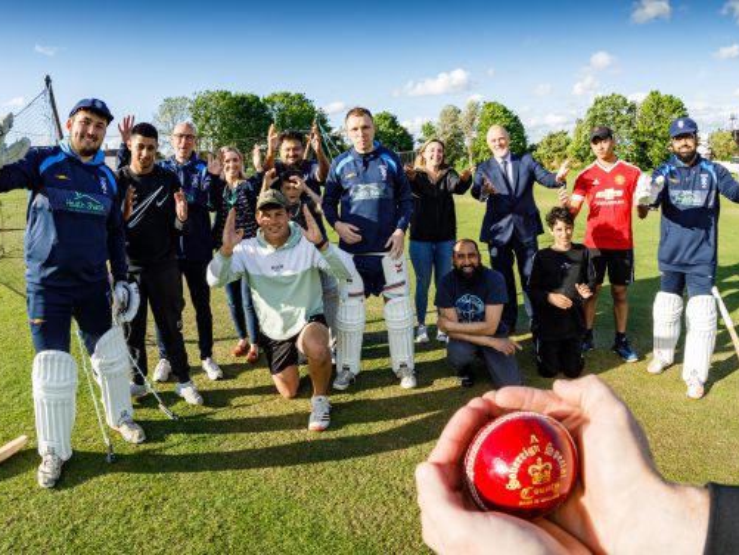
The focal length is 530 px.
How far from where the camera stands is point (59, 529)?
294 centimetres

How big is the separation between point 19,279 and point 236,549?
8308 mm

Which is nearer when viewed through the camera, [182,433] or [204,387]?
[182,433]

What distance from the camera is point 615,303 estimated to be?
5.50 metres

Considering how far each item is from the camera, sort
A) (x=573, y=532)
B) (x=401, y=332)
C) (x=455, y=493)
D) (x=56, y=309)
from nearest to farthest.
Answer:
(x=455, y=493) < (x=573, y=532) < (x=56, y=309) < (x=401, y=332)

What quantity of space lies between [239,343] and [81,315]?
2.22 m

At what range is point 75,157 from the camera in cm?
359

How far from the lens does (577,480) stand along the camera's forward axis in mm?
1573

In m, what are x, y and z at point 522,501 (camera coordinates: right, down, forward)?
(0.44, 0.64, 1.52)

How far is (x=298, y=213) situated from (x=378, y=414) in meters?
1.99

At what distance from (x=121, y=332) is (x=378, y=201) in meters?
2.41

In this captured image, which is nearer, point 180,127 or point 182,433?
point 182,433

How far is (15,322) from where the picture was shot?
21.9 feet

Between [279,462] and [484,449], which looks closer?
[484,449]

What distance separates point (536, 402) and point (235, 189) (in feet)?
13.7

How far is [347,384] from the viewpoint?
483 centimetres

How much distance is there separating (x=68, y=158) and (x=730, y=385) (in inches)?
218

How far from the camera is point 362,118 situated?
190 inches

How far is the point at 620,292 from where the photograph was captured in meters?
5.52

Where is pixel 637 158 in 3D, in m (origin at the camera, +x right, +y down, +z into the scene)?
(24.53, -10.85, 48.76)

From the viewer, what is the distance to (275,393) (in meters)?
4.74

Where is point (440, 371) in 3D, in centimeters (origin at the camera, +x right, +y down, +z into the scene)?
(69, 91, 518)

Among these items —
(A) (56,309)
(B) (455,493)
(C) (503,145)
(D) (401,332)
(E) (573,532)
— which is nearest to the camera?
(B) (455,493)
